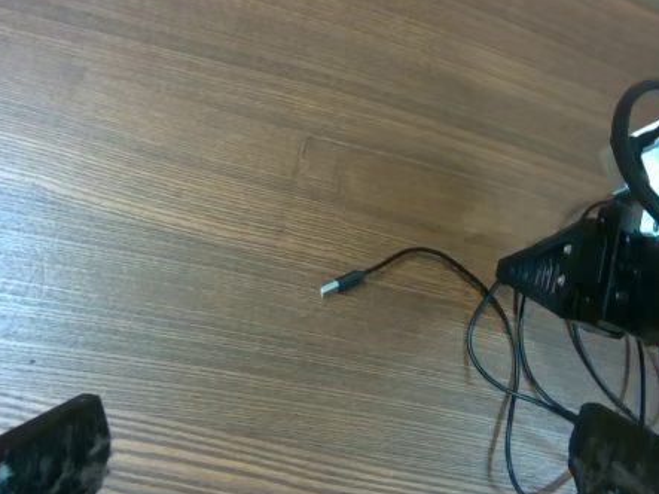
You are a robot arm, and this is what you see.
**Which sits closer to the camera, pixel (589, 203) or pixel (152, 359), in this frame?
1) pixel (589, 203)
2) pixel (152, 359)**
2

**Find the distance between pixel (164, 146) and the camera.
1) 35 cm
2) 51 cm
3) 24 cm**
1

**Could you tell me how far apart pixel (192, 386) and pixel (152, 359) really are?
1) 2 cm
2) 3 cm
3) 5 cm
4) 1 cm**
2

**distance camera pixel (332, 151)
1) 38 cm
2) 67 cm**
1

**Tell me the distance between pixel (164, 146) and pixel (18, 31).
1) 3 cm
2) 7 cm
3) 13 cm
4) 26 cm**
3

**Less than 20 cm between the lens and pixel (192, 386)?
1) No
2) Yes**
1

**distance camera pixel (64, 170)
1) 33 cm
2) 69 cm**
1

